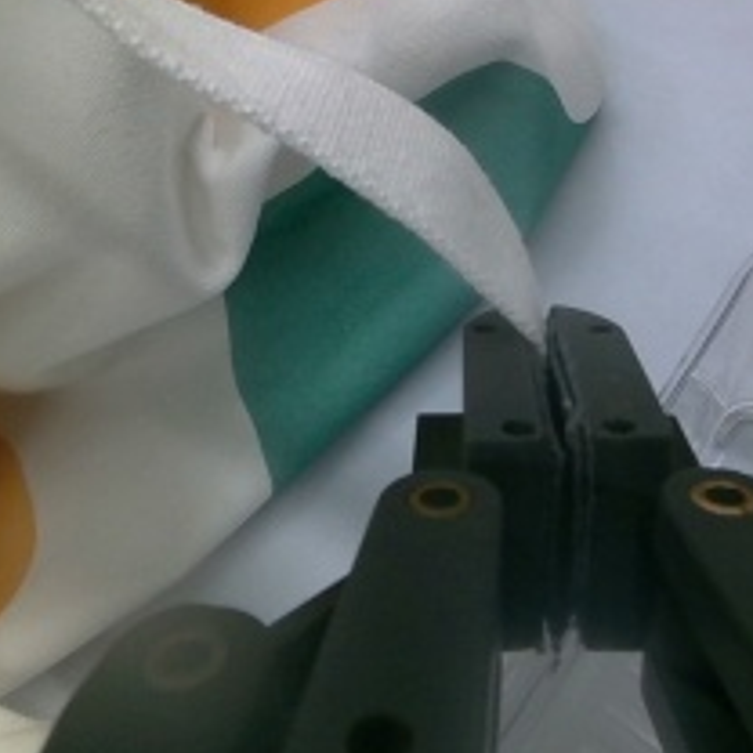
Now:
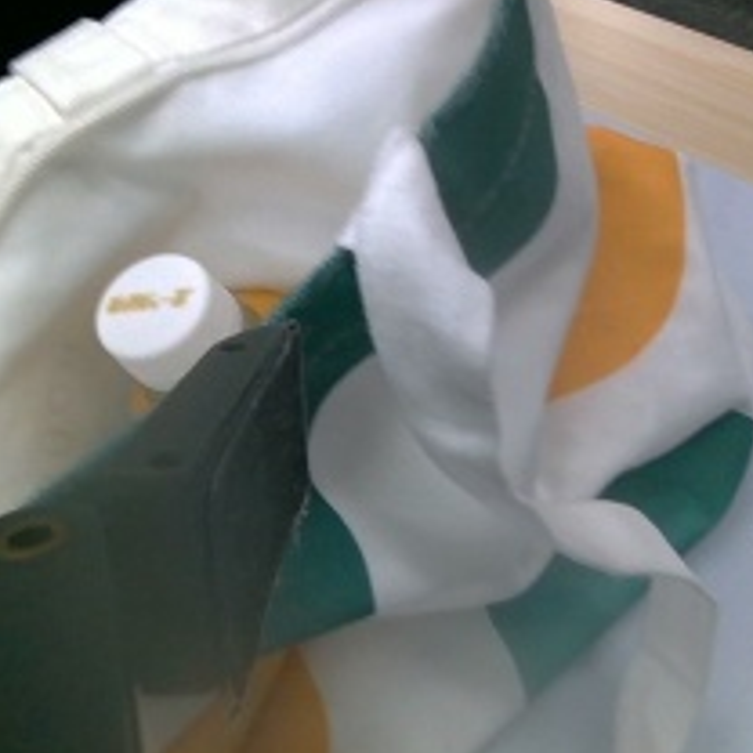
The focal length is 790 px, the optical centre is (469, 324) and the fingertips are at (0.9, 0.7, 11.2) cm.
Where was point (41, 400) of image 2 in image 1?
out of view
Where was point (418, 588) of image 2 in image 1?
[12, 245]
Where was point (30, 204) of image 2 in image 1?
out of view
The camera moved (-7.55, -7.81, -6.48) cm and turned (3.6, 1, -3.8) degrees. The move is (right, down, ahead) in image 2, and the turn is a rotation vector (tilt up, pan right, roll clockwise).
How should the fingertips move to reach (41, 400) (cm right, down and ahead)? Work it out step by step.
Same point in image 1: out of view, so can't triangulate
Depth ≈ 19.9 cm
Right of the camera = (x − centre x) × depth / focal length = (41 − 469) × 19.9 / 790 = -10.8 cm
Down from the camera = (y − centre y) × depth / focal length = (400 − 324) × 19.9 / 790 = 1.9 cm
Offset = (right, down, depth) − fingertips = (-10.8, 1.9, 19.9) − (0.9, 0.7, 11.2) = (-11.7, 1.2, 8.7) cm
Would closing now pinch that exact spot? no
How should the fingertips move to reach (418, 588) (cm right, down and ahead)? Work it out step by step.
Same point in image 1: (12, 245)
Lens distortion: small
With the camera's turn undone = (12, 245) rotated by (-3.6, -1, 3.8) degrees = (1, 264)
Disparity in x = 1 − 418 = -417 px
Pixels from centre = 1 − 469 = -468 px
Depth = (focal length × move right − pixels from centre × move ahead) / disparity = (790 × (-7.55) − (-468) × (-6.48)) / (-417) = (-5964.5 − 3032.64) / (-417) = -8997.14 / (-417) = 21.6 cm
Right of the camera = (x − centre x) × depth / focal length = (418 − 469) × 21.6 / 790 = -1.4 cm
Down from the camera = (y − centre y) × depth / focal length = (588 − 324) × 21.6 / 790 = 7.2 cm
Offset = (right, down, depth) − fingertips = (-1.4, 7.2, 21.6) − (0.9, 0.7, 11.2) = (-2.3, 6.5, 10.4) cm
Would closing now pinch that exact spot? no
